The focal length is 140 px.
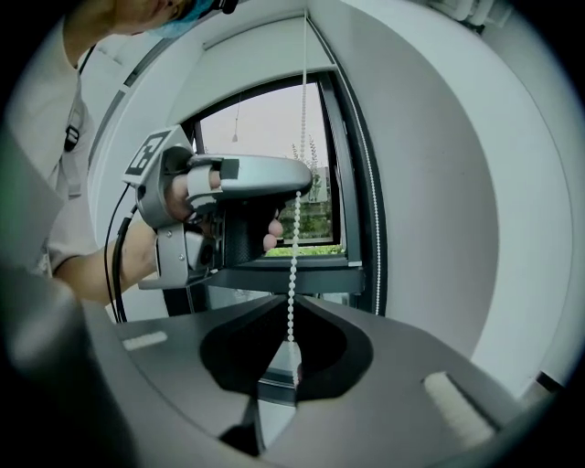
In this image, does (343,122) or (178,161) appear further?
(343,122)

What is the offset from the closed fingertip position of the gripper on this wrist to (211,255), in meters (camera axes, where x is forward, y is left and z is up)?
(0.013, 0.071, 0.030)

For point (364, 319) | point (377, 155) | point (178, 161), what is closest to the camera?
point (364, 319)

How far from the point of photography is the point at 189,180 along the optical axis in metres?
0.096

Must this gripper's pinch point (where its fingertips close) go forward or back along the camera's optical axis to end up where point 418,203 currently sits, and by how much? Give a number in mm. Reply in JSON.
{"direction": "forward", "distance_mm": 46}

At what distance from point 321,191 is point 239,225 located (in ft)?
1.657

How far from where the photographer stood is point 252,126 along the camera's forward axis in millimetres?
534

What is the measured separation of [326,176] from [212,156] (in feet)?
1.766

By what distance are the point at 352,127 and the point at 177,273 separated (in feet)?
1.458

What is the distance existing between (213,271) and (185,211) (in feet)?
0.226

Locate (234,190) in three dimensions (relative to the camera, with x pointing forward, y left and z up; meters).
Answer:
(0.100, 0.046, 0.031)

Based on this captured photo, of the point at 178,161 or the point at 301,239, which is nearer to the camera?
the point at 178,161

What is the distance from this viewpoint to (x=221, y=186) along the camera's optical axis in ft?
0.318

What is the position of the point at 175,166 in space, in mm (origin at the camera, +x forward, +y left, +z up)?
(94, 105, 57)

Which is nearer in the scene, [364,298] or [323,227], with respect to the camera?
[364,298]

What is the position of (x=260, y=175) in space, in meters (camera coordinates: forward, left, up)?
(0.103, 0.027, 0.043)

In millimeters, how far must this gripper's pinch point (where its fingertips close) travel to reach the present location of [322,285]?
256

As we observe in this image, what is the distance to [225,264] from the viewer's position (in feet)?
0.464

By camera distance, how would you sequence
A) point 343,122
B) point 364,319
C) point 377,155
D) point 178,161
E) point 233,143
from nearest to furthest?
point 364,319 < point 178,161 < point 377,155 < point 343,122 < point 233,143

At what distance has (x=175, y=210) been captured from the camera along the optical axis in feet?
0.331

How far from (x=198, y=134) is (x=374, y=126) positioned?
0.795 metres

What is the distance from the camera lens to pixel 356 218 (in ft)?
1.025

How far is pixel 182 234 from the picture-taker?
96mm

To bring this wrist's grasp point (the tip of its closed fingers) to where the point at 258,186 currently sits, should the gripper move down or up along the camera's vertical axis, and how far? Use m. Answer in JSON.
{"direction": "up", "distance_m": 0.088}

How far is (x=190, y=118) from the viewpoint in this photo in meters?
0.502

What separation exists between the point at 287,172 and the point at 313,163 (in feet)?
1.679

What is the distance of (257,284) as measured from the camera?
1.216 feet
